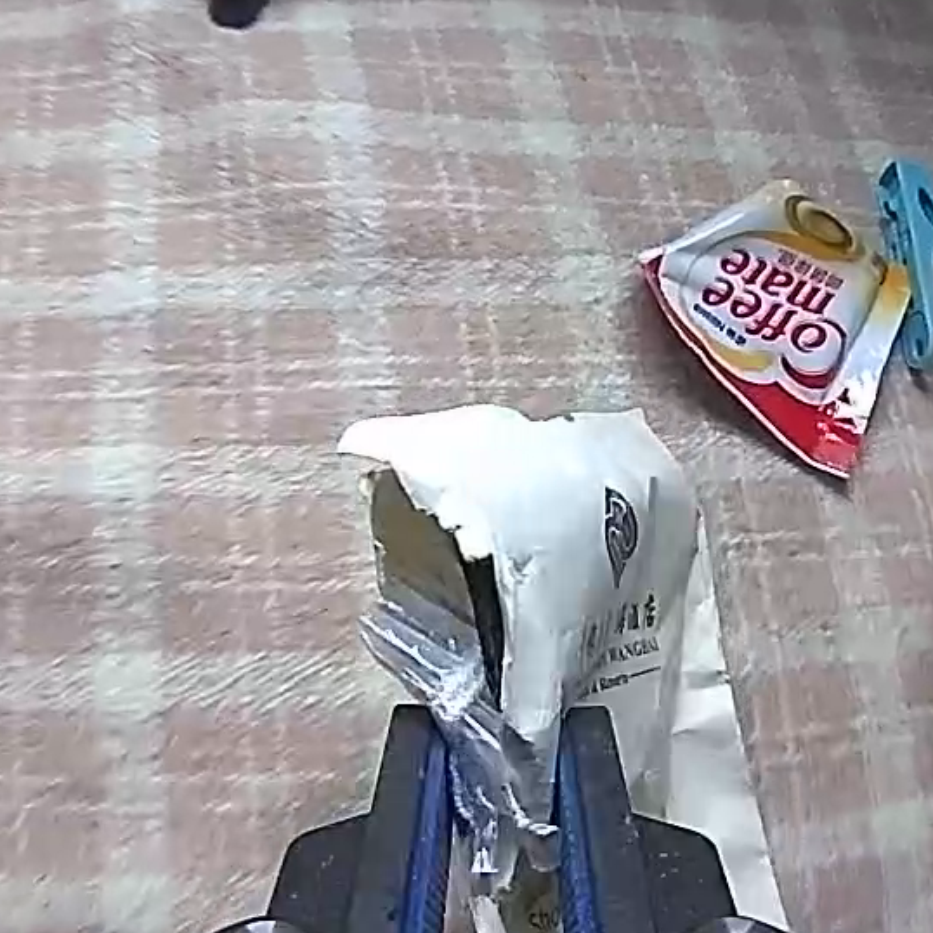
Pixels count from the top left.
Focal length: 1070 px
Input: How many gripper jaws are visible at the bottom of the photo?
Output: Two jaws
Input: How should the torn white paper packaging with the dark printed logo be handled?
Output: Grip it gently but securely, so that the paper doesn't rip further and nothing inside falls out.
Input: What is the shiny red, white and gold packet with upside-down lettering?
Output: It is a Coffee-mate creamer sachet.
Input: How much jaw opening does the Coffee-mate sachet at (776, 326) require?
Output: Probably around 5.5 centimeters.
